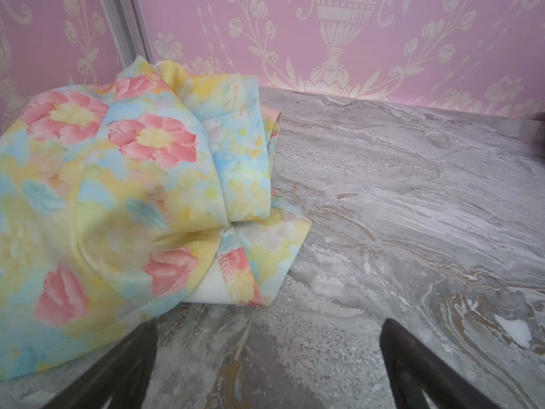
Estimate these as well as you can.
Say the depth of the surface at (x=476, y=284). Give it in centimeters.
18.1 cm
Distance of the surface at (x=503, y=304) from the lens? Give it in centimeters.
17.3 cm
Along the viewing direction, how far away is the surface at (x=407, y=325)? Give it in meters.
0.158 m
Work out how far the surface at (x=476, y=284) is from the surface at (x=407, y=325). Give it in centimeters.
7.4 cm
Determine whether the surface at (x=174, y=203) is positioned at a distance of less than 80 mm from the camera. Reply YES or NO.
NO
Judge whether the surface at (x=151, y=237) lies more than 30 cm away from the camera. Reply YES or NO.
NO
